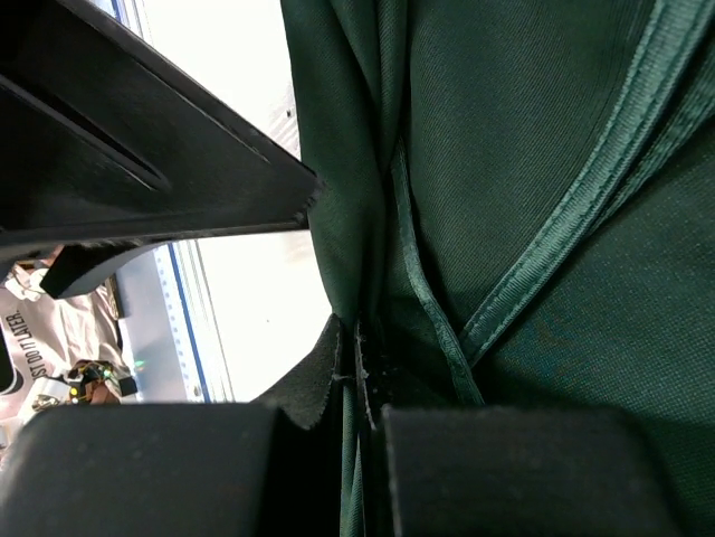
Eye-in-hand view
Q: From the camera, how far is the spot at pixel <589, 357>? Tell me briefly.
A: Somewhere near 8.9 cm.
Q: Distance of the stitched hem at <559, 239> from the lens? Tell me briefly.
A: Its depth is about 8.7 cm.
Q: What's nearer the camera in this picture, the spot at pixel <410, 307> or the spot at pixel <289, 196>? Tell me briefly.
A: It looks like the spot at pixel <289, 196> is nearer.
Q: What's the z-distance of the spot at pixel <684, 191> from the camera? Tell me briefly.
A: Maybe 7.1 cm.
